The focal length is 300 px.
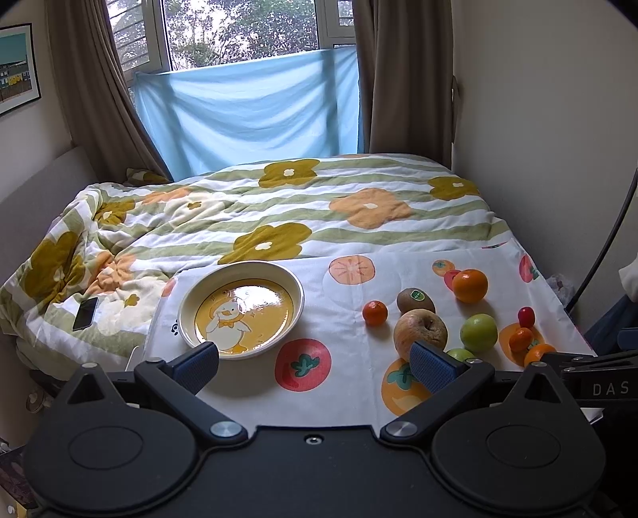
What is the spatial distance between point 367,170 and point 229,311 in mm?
1015

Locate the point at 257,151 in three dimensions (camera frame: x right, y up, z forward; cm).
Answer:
(-33.7, 73.9, 162.5)

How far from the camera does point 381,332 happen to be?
0.424 m

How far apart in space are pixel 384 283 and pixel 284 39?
1.540 meters

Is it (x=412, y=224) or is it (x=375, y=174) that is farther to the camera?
(x=375, y=174)

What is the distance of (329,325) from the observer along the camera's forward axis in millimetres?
441

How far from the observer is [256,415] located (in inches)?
13.39

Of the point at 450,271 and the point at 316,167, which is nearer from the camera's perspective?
the point at 450,271

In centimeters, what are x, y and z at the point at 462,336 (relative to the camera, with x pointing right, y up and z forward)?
(20.6, -8.3, 37.4)

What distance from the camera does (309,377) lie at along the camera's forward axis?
0.376m

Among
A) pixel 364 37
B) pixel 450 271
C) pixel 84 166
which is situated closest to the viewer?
pixel 450 271

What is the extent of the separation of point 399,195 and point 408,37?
0.895 metres

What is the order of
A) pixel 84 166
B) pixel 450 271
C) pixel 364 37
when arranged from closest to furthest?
pixel 450 271 → pixel 364 37 → pixel 84 166

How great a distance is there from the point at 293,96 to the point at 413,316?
5.039 ft

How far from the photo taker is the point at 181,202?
3.815 feet

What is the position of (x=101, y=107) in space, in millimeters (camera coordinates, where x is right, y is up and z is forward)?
(-1233, 980, 1179)

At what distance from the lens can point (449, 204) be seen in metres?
1.010

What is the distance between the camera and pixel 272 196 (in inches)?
46.08

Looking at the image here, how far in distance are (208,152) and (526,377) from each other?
1849mm

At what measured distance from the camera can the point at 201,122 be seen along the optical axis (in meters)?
1.477

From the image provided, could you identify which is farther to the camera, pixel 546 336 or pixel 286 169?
pixel 286 169

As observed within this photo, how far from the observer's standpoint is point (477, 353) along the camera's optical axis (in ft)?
1.218

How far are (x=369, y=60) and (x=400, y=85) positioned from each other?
0.686 feet
